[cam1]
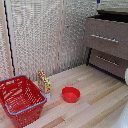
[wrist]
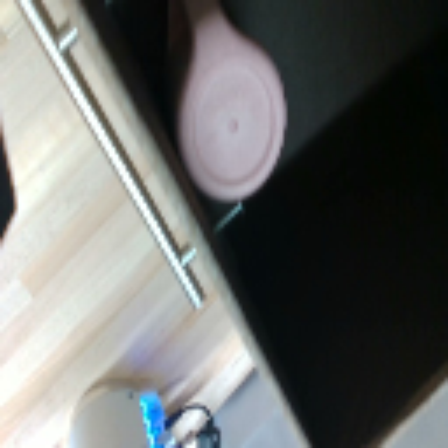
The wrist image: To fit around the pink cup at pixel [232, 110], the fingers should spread 6.8cm.
